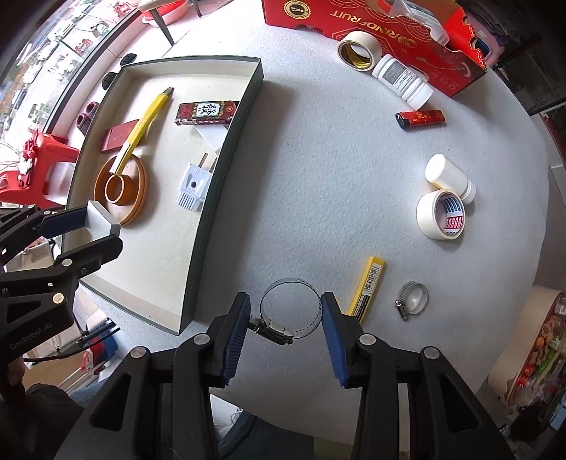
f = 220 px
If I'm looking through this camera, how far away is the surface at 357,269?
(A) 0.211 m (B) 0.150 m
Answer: (A)
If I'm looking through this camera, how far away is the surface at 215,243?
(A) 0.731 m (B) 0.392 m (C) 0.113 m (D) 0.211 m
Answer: (D)
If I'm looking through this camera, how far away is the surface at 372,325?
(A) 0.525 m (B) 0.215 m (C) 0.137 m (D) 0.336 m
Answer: (B)
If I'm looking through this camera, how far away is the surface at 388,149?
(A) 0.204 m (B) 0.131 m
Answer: (A)
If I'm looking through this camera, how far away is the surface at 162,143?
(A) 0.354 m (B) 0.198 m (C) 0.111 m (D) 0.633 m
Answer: (B)
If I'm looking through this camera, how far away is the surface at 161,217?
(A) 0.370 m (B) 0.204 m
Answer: (B)
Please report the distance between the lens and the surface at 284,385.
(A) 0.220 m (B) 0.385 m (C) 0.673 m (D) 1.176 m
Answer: (A)
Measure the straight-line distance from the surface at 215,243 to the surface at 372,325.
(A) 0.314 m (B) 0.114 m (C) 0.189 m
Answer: (C)
